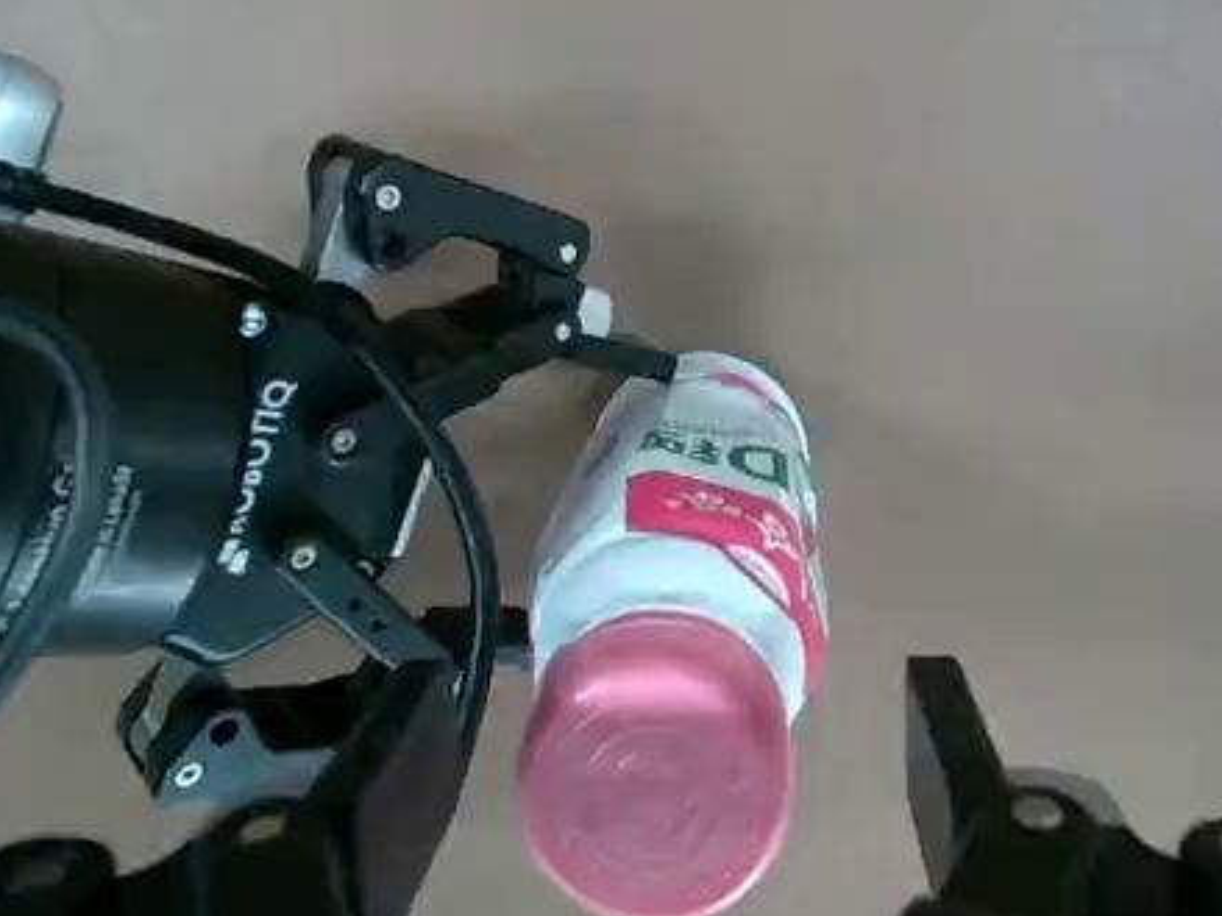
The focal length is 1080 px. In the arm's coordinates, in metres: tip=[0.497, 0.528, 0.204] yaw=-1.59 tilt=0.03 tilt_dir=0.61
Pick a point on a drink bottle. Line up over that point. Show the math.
Drink bottle: at (691, 510)
Where the gripper would land: (688, 688)
Gap right in the image ≈ -0.001 m
Gap up in the image ≈ 0.016 m
Image right, in the arm's axes = (cos(yaw), sin(yaw)) = (cos(-1.59), sin(-1.59)) = (-0.019, -1.000)
Image up, in the arm's axes = (-sin(yaw), cos(yaw)) = (1.000, -0.019)
Move = gap right · image right + gap up · image up = -0.001 · (-0.019, -1.000) + 0.016 · (1.000, -0.019) = (0.016, 0.001) m
Goal = tip + move = (0.497, 0.528) + (0.016, 0.001) = (0.513, 0.529) m
Distance to move = √(0.016² + 0.001²) = 0.016 m
Lined up to begin with (within 0.02 m)? 0.016 < 0.02, so yes
